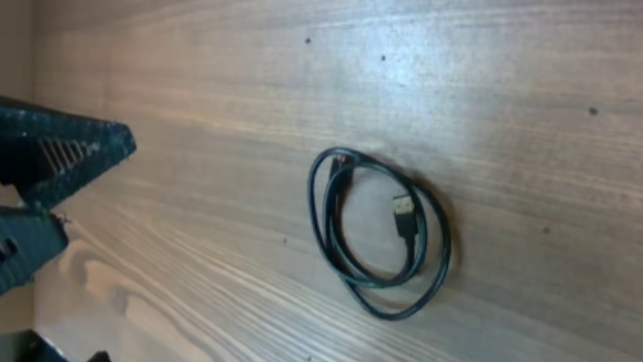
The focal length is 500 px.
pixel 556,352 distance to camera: 11.6 inches
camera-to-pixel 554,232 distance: 11.6 inches
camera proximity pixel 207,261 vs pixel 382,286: Pixel 382,286
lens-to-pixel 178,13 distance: 22.3 inches
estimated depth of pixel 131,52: 25.2 inches
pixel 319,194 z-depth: 16.9 inches
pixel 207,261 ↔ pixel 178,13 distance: 10.8 inches
